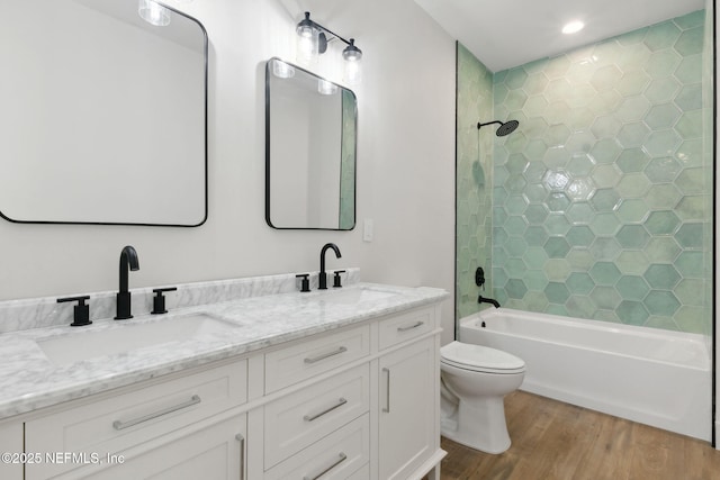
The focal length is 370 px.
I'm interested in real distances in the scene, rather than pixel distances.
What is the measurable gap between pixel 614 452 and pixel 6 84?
2.94 meters

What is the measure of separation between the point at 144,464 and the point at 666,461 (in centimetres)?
240

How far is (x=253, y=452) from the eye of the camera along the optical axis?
0.91m

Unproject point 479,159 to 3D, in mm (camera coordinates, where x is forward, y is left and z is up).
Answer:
(3191, -1043, 705)

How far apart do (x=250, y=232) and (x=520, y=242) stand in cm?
253

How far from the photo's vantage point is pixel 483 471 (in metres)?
1.81

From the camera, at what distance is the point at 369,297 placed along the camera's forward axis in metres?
1.77

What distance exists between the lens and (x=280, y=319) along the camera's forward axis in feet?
3.62

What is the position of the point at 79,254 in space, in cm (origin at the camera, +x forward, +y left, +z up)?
(112, 85, -4)

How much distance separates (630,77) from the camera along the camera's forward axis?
2.71 meters

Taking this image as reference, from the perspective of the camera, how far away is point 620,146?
2.73m

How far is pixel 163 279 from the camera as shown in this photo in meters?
1.27

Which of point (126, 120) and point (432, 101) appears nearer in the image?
point (126, 120)

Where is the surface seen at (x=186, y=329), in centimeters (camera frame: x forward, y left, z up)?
(119, 56, -29)

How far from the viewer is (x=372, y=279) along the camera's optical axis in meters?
2.12

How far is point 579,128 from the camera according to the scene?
2902 mm

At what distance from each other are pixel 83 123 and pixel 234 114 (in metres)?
0.51

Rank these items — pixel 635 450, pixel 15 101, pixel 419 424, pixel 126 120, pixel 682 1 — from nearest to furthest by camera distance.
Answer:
pixel 15 101
pixel 126 120
pixel 419 424
pixel 635 450
pixel 682 1

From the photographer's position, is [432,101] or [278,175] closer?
[278,175]

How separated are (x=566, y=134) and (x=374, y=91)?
1.81 m

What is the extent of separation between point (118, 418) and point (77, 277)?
622 millimetres

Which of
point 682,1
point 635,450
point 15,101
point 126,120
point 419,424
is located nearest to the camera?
point 15,101

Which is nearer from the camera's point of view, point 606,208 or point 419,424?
point 419,424
